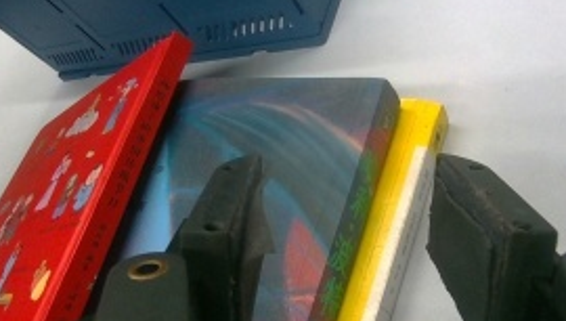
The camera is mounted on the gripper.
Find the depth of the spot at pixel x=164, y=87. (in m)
I'd estimate 0.208 meters.
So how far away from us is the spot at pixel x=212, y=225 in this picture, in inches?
Approximately 2.9 inches.
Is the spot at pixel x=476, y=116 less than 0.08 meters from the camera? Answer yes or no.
No.
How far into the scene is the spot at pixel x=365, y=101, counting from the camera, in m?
0.164 meters or so.
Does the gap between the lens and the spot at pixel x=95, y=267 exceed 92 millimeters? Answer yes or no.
Yes.
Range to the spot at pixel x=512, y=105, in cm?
Roughly 17.1 centimeters from the viewpoint.
